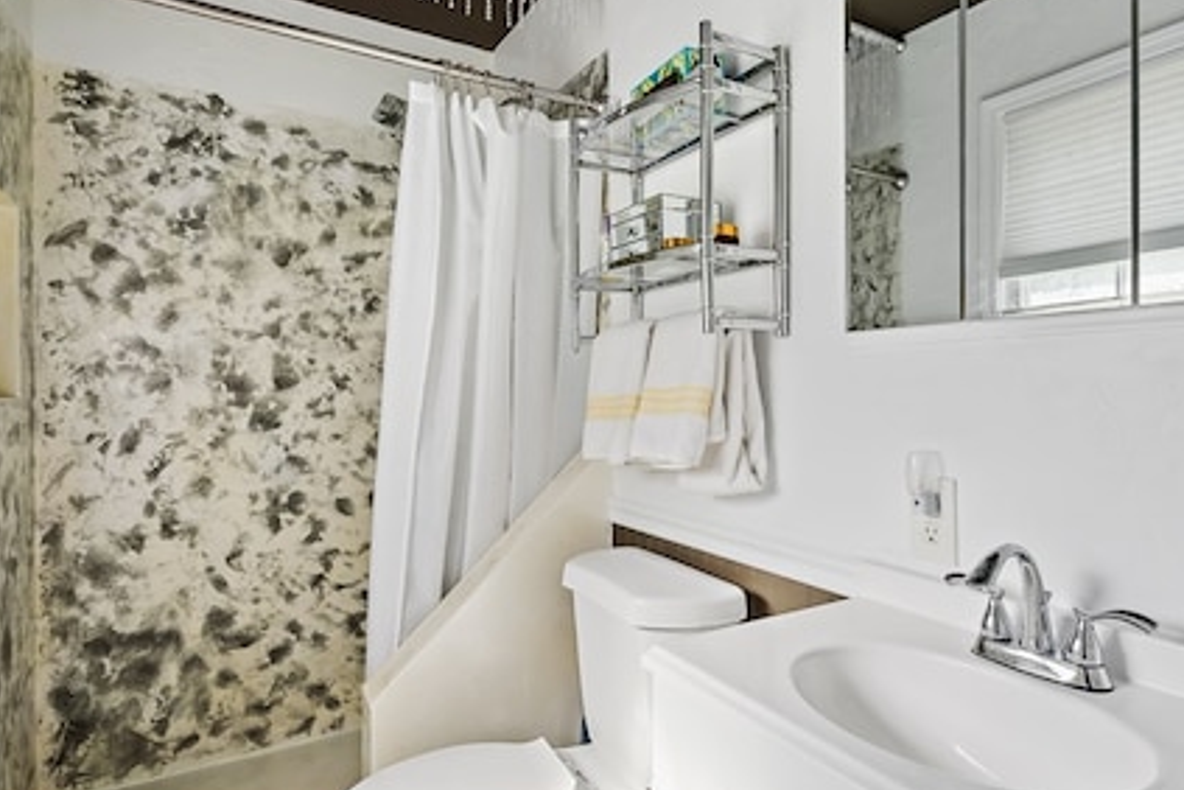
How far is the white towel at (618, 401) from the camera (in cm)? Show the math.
Endpoints: (628, 321), (604, 462)
Physical size ≈ 31.7 cm
Size in the image = sqrt((628 - 604)^2 + (462 - 321)^2) = 143 px
Focal length ≈ 740 px
Distance = focal length * physical size / size in the image = 740 * 31.7 / 143 = 164.0 cm
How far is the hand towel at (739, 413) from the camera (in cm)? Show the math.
Endpoints: (750, 331), (699, 491)
Physical size ≈ 32.1 cm
Size in the image = sqrt((750 - 699)^2 + (491 - 331)^2) = 168 px
Distance = focal length * physical size / size in the image = 740 * 32.1 / 168 = 141.4 cm
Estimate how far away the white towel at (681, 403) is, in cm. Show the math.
Endpoints: (695, 314), (663, 471)
Physical size ≈ 31.4 cm
Size in the image = sqrt((695 - 663)^2 + (471 - 314)^2) = 160 px
Distance = focal length * physical size / size in the image = 740 * 31.4 / 160 = 145.2 cm
